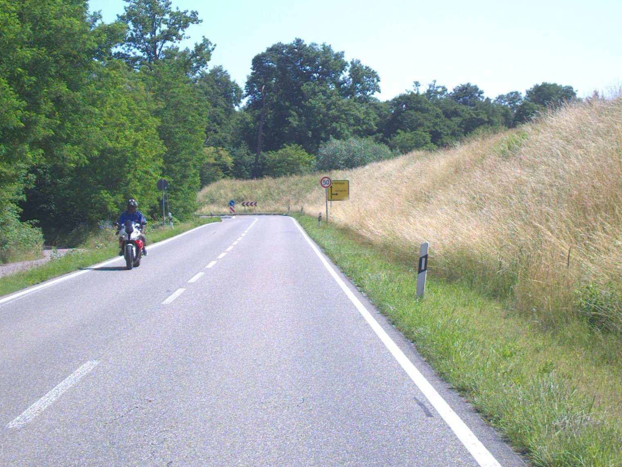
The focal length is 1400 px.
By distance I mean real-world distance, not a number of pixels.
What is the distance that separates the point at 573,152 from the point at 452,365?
20132 millimetres

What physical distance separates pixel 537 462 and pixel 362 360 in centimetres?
524

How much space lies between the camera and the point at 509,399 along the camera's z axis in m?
10.3

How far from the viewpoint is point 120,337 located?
1569cm

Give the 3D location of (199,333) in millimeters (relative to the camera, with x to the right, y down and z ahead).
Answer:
(-1291, 1152, 16269)

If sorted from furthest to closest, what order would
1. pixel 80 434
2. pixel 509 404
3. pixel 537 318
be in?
pixel 537 318, pixel 509 404, pixel 80 434

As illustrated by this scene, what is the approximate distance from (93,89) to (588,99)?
17933 mm

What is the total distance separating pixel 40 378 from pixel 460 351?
13.3 feet

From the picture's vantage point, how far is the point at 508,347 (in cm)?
1377

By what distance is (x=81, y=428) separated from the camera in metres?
9.43

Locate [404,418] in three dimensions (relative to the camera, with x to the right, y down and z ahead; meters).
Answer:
(0.67, 1.32, 10.08)

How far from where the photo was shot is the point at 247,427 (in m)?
9.61

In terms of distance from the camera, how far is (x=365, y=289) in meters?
24.6

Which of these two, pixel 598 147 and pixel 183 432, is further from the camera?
pixel 598 147

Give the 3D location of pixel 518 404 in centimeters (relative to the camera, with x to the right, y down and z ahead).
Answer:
(146, 119, 987)

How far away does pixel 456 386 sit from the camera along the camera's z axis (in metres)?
11.8

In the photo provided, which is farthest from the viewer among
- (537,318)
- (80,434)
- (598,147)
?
(598,147)

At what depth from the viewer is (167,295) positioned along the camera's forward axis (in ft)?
74.5

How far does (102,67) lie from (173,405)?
42.6 m

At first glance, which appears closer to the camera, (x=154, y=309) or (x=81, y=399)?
(x=81, y=399)

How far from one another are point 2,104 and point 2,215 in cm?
814

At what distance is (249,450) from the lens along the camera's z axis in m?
8.62

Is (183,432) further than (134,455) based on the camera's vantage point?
Yes
